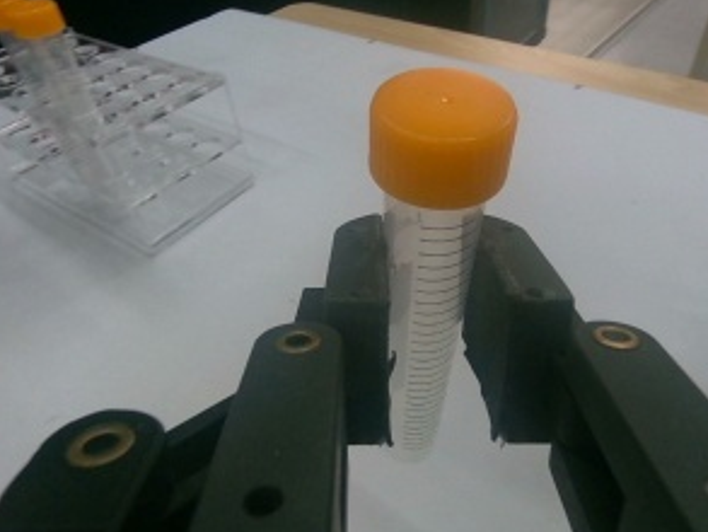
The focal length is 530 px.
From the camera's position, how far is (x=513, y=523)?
0.574ft

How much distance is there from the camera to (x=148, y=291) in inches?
10.93

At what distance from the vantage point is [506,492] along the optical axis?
0.18m

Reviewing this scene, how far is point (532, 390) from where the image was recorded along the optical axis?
0.08 meters

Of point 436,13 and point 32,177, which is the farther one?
point 436,13

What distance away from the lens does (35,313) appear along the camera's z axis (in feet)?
0.90

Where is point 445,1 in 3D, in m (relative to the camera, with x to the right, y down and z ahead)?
(0.257, -0.738, 1.445)

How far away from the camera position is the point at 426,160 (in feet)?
0.22

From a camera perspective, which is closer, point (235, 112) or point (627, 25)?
point (235, 112)

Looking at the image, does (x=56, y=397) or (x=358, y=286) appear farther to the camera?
(x=56, y=397)

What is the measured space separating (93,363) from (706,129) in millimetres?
387

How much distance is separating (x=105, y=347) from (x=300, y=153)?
6.90 inches

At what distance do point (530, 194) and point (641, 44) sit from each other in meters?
2.20

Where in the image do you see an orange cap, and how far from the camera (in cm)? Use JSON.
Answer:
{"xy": [445, 139], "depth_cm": 6.4}

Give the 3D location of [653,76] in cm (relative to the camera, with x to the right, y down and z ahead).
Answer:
(25.7, -16.3, 43.2)

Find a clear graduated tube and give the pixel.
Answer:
[428,327]

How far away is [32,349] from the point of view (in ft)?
0.84

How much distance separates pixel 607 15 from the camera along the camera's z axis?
2283mm

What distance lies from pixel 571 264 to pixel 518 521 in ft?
0.43
